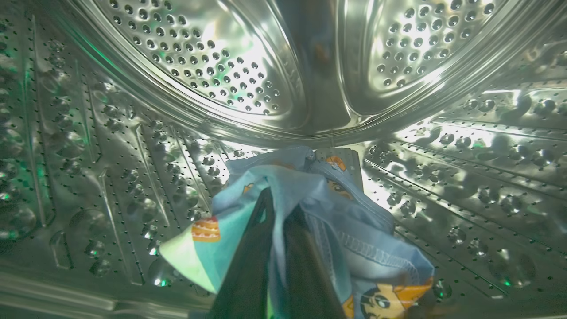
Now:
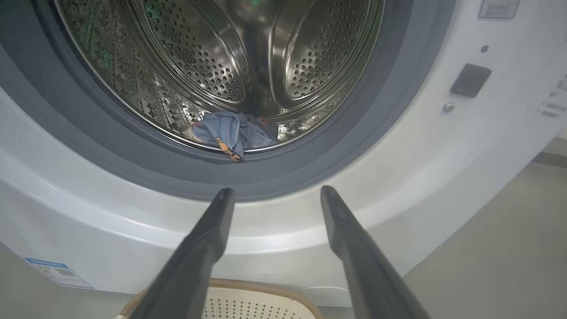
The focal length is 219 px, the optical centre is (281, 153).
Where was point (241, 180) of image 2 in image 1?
out of view
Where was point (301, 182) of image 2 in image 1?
out of view
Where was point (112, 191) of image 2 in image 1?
out of view
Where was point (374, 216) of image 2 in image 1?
out of view
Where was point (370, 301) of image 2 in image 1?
on the gripper
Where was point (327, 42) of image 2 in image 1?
out of view
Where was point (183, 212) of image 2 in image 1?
out of view
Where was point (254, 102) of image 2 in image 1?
[309, 111]
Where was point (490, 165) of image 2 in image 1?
out of view
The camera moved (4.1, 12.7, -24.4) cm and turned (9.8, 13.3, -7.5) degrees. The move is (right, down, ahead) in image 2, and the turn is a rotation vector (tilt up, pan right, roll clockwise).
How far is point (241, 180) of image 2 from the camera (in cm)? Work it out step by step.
Match in image 1: out of view, so can't triangulate
Depth by eye ≈ 22.9 cm
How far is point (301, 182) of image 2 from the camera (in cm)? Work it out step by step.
Match in image 1: out of view, so can't triangulate
Depth by eye ≈ 21.9 cm
